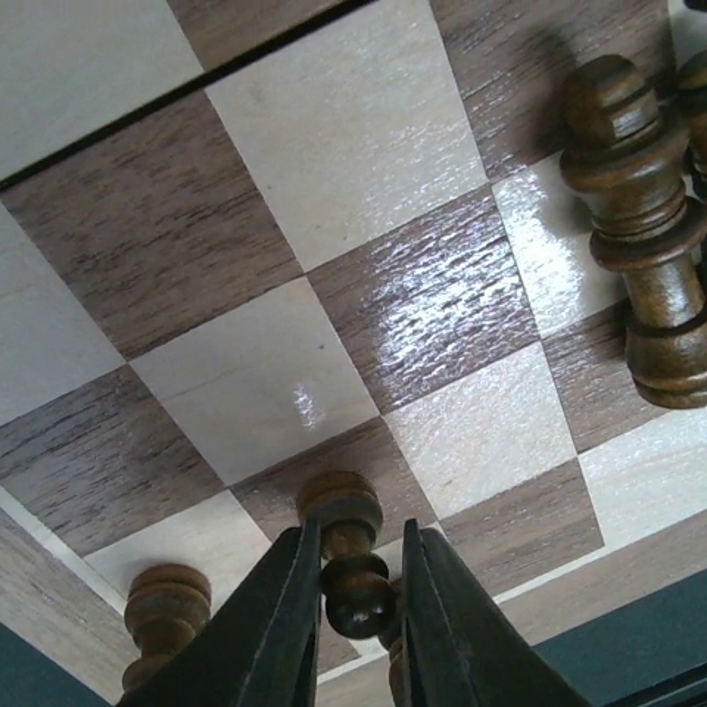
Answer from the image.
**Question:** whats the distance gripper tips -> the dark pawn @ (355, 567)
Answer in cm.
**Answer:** 0.5 cm away.

